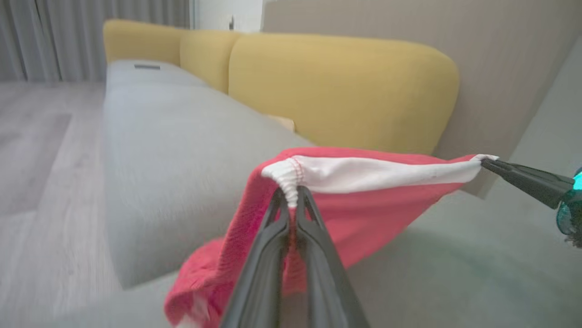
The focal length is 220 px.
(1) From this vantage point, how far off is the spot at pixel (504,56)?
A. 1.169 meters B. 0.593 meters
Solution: B
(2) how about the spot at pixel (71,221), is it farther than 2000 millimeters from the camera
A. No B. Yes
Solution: A
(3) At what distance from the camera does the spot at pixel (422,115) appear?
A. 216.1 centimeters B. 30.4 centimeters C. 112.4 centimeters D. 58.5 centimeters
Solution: D
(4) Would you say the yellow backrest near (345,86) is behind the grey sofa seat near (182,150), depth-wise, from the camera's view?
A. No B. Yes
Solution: B
